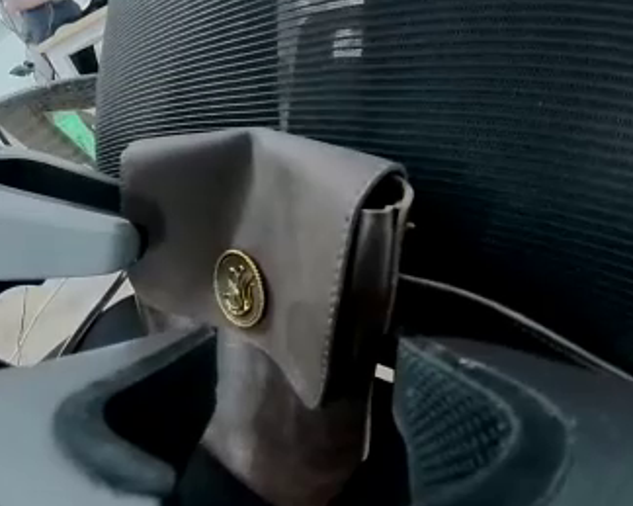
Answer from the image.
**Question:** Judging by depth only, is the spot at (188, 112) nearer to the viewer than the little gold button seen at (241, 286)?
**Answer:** Nope.

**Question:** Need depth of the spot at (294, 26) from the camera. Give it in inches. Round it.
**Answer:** 4

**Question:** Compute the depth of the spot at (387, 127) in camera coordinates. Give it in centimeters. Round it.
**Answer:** 11

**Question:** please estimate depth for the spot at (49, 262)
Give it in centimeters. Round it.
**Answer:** 10

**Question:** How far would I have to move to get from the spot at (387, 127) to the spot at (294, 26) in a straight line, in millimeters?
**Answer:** 67

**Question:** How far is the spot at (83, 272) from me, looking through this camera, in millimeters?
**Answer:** 106

